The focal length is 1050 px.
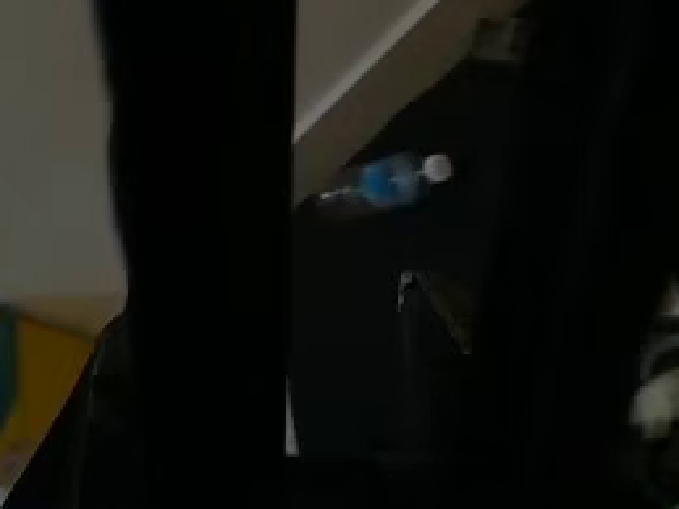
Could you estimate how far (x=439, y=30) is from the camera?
988mm

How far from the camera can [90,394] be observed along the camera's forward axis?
8.3cm

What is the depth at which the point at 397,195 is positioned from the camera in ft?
3.250

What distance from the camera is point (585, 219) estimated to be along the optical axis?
0.233 feet

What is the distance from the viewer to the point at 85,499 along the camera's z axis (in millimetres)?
73

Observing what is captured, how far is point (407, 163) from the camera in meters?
0.988
